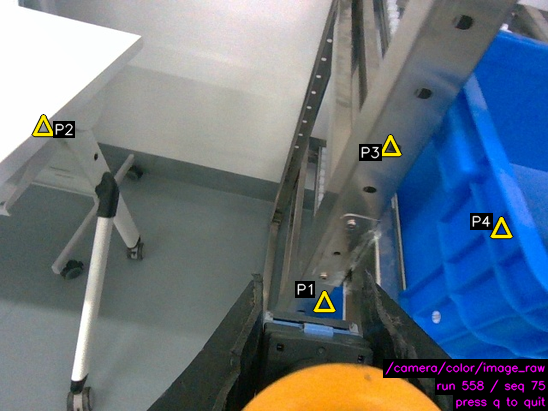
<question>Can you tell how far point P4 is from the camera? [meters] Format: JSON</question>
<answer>{"answer_m": 0.219}</answer>
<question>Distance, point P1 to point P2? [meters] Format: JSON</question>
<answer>{"answer_m": 0.446}</answer>
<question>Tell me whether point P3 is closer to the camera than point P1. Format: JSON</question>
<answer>{"answer": true}</answer>
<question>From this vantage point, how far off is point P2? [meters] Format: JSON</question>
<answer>{"answer_m": 0.461}</answer>
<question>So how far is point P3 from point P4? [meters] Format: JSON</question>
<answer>{"answer_m": 0.107}</answer>
